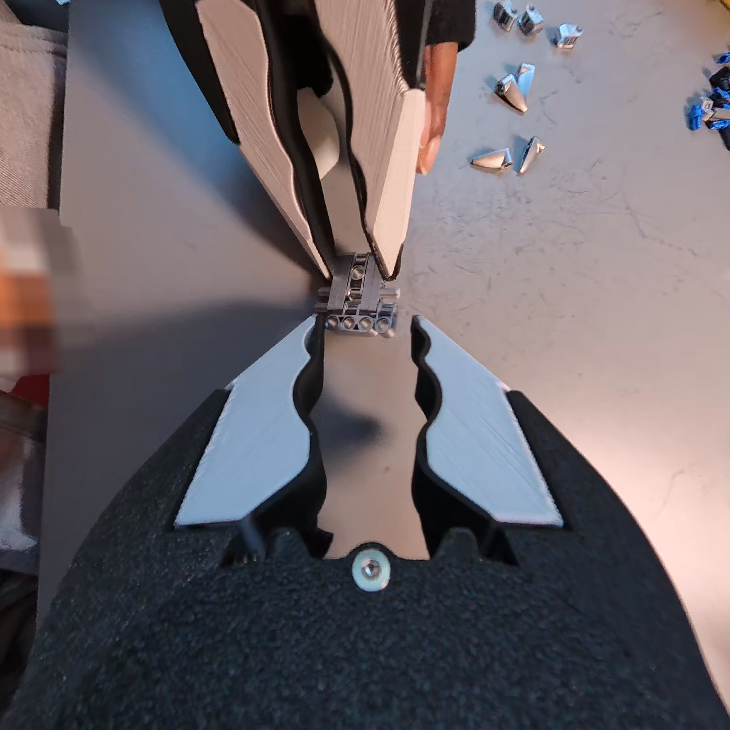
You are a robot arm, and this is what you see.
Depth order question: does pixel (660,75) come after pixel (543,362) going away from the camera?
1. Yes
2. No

1

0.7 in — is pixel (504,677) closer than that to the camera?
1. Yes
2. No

2

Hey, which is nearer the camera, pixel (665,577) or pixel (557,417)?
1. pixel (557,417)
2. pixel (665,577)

2

